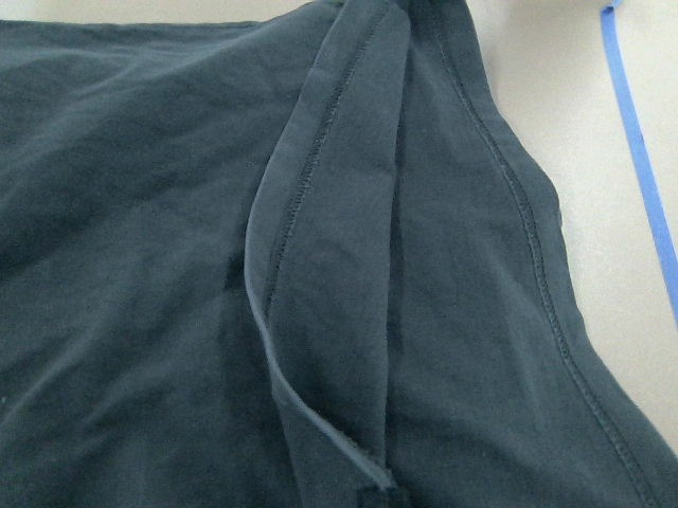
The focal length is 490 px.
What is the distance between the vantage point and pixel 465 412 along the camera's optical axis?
206mm

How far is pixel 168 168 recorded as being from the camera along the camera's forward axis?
0.814ft

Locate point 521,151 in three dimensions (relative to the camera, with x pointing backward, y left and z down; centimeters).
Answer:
(-26.3, -9.7, -5.4)

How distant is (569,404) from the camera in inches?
8.28

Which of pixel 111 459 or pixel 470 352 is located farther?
pixel 470 352

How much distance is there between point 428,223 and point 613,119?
0.474 feet

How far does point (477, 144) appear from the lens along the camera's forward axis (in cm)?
26.4

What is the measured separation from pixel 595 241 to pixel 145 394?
0.753 feet

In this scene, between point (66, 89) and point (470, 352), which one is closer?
point (470, 352)

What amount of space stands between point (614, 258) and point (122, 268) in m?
0.243

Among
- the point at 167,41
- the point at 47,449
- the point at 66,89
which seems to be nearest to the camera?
the point at 47,449

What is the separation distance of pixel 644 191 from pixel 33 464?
0.321m

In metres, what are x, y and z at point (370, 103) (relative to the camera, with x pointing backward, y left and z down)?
(-0.275, -0.017, -0.084)

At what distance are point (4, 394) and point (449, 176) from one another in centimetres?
22.5

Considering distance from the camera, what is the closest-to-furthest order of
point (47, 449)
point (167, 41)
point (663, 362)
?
point (47, 449)
point (663, 362)
point (167, 41)

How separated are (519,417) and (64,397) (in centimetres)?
18.5

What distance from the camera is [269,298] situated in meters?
0.218

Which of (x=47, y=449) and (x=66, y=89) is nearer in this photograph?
(x=47, y=449)

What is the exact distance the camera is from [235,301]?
0.220 metres

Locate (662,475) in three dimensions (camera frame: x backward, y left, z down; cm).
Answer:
(-19.3, -12.8, 8.9)

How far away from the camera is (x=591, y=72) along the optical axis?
310 mm

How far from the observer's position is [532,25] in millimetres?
324

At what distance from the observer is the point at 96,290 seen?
0.216m
